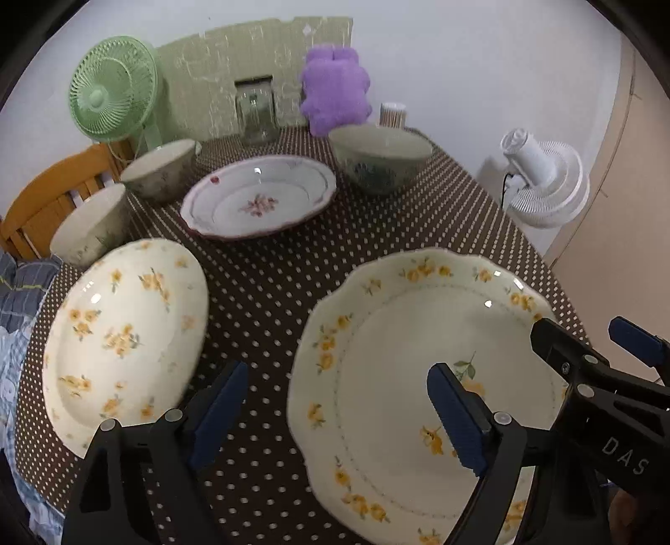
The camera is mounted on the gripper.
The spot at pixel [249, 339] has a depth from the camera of 7 inches.
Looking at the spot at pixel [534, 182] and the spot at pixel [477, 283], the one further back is the spot at pixel [534, 182].
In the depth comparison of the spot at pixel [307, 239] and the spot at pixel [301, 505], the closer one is the spot at pixel [301, 505].
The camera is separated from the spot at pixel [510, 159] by 19 inches.
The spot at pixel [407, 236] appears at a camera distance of 10 inches.
